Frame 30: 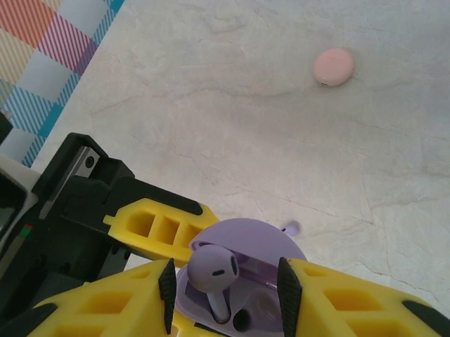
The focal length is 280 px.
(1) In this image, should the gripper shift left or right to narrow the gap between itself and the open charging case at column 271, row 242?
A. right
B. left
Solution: A
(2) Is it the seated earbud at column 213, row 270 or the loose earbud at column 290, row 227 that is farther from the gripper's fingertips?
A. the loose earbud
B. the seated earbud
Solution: A
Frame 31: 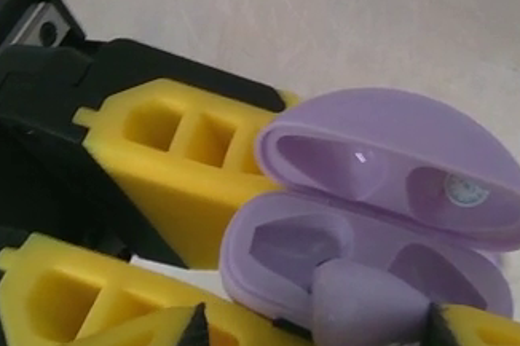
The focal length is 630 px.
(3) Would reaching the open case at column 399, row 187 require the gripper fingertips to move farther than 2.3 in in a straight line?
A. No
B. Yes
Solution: A
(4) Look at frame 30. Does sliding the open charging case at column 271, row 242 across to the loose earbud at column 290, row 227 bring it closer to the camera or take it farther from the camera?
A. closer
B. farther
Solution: B
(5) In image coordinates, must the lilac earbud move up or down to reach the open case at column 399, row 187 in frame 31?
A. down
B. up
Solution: B
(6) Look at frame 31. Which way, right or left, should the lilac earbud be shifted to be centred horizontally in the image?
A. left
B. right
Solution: A
